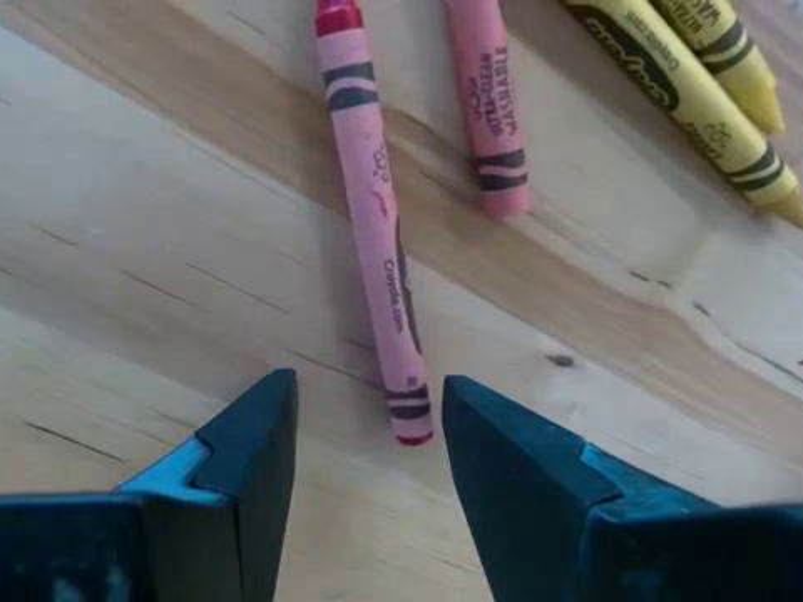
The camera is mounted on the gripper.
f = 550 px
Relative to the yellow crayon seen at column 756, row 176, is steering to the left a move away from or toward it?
away from
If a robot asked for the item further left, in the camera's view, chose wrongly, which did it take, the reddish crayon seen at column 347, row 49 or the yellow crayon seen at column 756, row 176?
the yellow crayon
